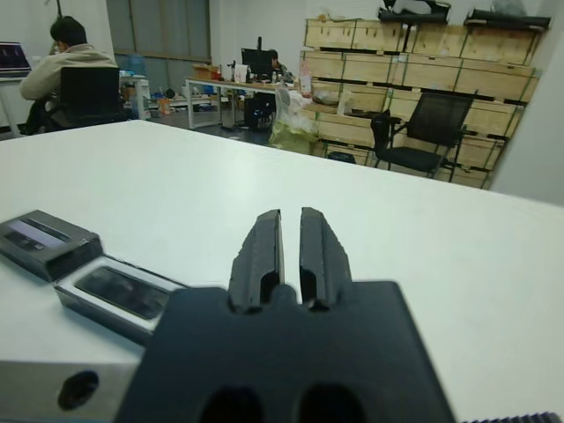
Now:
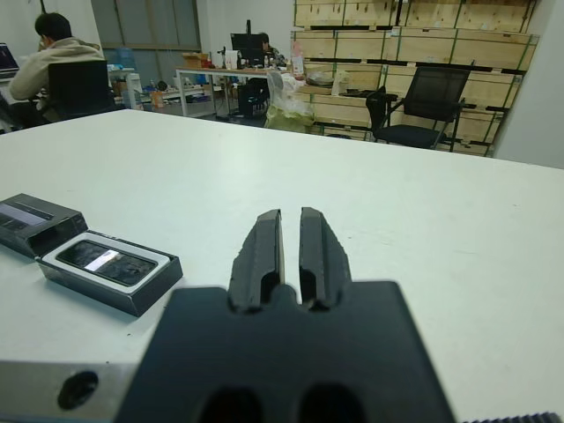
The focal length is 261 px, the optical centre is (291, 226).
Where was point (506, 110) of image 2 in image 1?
[506, 139]
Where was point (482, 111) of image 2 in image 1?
[483, 138]
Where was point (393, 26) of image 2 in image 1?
[400, 53]
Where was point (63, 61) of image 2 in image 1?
[77, 65]
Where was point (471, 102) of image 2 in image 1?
[472, 129]
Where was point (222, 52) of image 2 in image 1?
[232, 65]
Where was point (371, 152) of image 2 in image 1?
[380, 181]
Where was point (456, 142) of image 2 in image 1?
[457, 167]
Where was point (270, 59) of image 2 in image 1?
[278, 75]
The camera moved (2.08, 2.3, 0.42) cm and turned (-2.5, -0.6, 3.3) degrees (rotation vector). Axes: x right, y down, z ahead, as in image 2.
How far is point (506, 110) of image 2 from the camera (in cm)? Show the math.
Match in image 1: (506, 139)
Lens distortion: small
With the camera's turn undone = (506, 139) rotated by (2.5, 0.6, -3.3) degrees = (508, 113)
Disparity in y = 113 - 110 = 3 px, too small to triangulate
Depth by eye ≈ 214.5 cm
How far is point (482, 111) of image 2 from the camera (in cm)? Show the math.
Match in image 1: (483, 138)
Lens distortion: small
With the camera's turn undone = (483, 138) rotated by (2.5, 0.6, -3.3) degrees = (485, 113)
Disparity in x = 485 - 482 = 3 px, too small to triangulate
Depth by eye ≈ 222.2 cm
